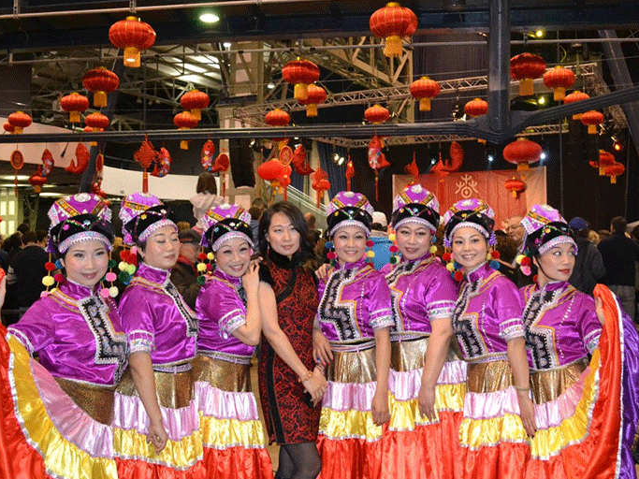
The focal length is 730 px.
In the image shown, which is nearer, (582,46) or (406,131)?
(406,131)

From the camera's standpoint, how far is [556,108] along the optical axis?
6.01 metres

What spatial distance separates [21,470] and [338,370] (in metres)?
1.40

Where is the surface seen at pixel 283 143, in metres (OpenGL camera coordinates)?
(-0.60, 1.59, -12.12)

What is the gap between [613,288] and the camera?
893cm

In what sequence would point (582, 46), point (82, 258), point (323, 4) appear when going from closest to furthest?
point (82, 258) → point (323, 4) → point (582, 46)

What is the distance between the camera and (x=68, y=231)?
9.92 feet

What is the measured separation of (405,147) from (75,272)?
19.7 meters

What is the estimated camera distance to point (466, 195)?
2117 cm

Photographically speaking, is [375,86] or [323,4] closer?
[323,4]

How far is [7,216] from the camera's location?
2111cm

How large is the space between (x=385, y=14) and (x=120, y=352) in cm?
359

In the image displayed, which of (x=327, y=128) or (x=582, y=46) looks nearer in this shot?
(x=327, y=128)

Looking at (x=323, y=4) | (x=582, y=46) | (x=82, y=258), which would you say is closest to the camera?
(x=82, y=258)

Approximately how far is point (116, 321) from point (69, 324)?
0.21 m

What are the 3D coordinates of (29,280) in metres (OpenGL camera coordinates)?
(-3.13, -0.44, -7.99)

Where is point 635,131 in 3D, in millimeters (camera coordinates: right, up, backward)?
(5378, 1838, -12249)

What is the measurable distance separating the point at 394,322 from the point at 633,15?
169 inches

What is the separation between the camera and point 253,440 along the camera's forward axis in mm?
3266

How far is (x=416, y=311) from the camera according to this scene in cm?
355

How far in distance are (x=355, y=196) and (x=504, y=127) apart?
8.78ft

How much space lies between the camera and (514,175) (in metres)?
17.6

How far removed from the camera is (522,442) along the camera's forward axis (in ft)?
10.4
